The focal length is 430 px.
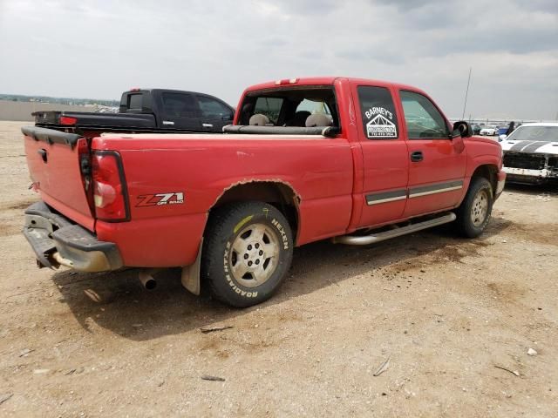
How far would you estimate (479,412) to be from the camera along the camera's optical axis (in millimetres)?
2322

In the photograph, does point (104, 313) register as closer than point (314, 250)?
Yes

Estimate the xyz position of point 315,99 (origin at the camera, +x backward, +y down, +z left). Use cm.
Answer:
(-480, -123, -41)

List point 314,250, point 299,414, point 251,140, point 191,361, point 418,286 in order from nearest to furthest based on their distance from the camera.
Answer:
point 299,414
point 191,361
point 251,140
point 418,286
point 314,250

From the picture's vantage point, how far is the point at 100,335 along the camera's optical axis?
9.89ft

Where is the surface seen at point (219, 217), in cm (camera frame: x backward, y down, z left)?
(-321, 6, 45)

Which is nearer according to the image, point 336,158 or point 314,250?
point 336,158

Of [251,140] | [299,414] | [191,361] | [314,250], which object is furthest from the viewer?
[314,250]

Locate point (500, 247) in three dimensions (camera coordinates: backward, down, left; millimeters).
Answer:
(-5328, 486, -2768)

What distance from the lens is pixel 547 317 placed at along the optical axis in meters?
3.46

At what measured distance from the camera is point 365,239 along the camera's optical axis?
13.4 ft

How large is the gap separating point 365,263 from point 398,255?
1.73 ft

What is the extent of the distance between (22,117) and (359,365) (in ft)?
136

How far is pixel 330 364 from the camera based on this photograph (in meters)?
2.71

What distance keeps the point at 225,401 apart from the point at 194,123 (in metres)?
8.26

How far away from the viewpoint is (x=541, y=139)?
33.1 ft

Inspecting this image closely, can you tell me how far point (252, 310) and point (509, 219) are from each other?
533cm

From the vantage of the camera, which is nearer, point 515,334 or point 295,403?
point 295,403

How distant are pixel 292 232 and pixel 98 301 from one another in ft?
5.75

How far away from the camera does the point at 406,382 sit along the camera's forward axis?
2551 millimetres

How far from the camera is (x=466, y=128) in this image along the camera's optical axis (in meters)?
5.03

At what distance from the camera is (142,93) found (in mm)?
9617

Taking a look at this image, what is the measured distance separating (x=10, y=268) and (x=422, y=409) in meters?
3.87
